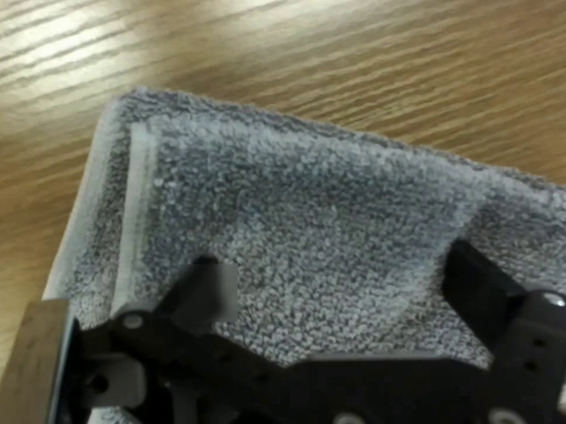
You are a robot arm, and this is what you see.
**Question:** How far away does the spot at (x=496, y=129) sit from the point where this was shot (millimeters)? Use a full sentence.
**Answer:** The picture puts the spot at (x=496, y=129) at a depth of 175 mm.

**Question:** How far away does the spot at (x=513, y=96) sit from the point where this was shot (millimeters)? Use a full sentence.
**Answer:** The picture puts the spot at (x=513, y=96) at a depth of 174 mm.

**Question:** How far away does the spot at (x=426, y=78) sit from the point where this was shot (millimeters)? Use a full sentence.
**Answer:** The picture puts the spot at (x=426, y=78) at a depth of 167 mm.

**Question:** How far away does the spot at (x=0, y=99) sit from the point where this was shot (millimeters)? Use a full sentence.
**Answer:** The picture puts the spot at (x=0, y=99) at a depth of 143 mm.

